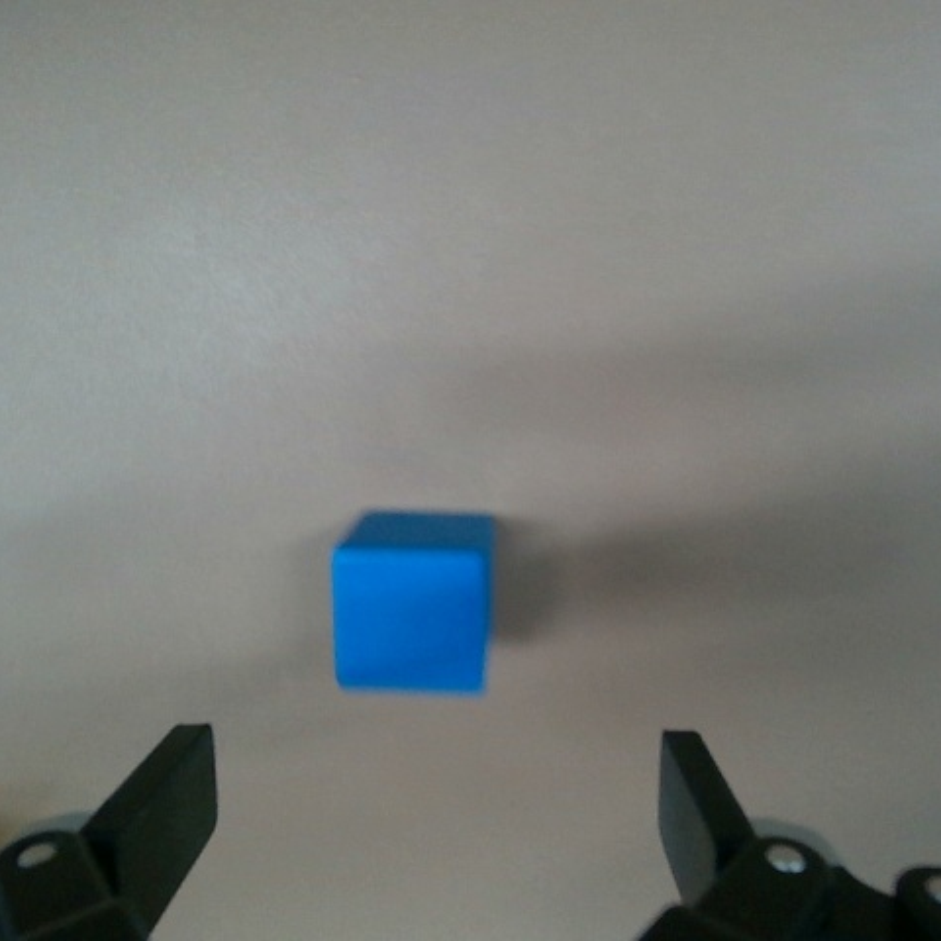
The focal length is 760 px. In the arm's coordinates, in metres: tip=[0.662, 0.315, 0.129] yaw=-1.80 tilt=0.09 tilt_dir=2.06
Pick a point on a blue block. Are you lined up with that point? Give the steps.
Blue block: pixel (414, 573)
Spot straight below the gripper: (477, 611)
Gap right in the image: about -0.019 m
Gap up in the image: about 0.013 m
Image right, in the arm's axes = (cos(yaw), sin(yaw)) = (cos(-1.80), sin(-1.80)) = (-0.227, -0.974)
Image up, in the arm's axes = (-sin(yaw), cos(yaw)) = (0.974, -0.227)
Move = gap right * image right + gap up * image up = -0.019 * (-0.227, -0.974) + 0.013 * (0.974, -0.227) = (0.017, 0.016) m
New position = tip + move = (0.662, 0.315) + (0.017, 0.016) = (0.679, 0.331) m
Length of the move = sqrt(0.017^2 + 0.016^2) = 0.023 m
Lined up (within 0.02 m)? 0.023 >= 0.02, so no
